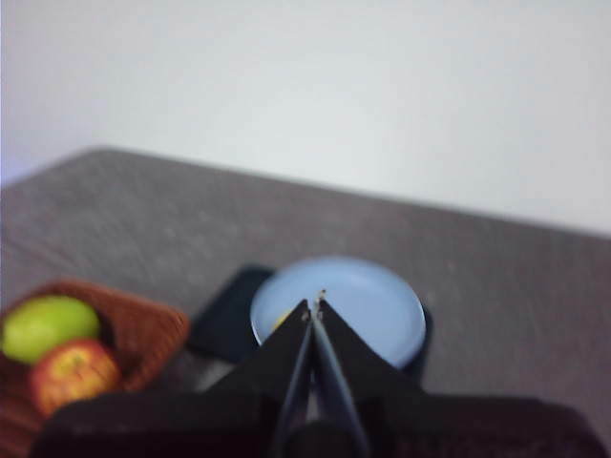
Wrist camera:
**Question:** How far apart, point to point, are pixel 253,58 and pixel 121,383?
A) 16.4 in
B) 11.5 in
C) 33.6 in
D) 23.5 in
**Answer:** D

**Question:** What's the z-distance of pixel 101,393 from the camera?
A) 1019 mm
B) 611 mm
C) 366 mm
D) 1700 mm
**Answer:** C

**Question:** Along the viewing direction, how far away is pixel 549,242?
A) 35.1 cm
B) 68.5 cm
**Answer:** B

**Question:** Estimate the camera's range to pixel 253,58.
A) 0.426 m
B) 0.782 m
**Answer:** B

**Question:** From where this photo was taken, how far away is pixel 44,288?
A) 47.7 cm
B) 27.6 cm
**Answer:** A

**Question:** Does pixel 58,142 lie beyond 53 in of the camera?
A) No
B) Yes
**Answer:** A

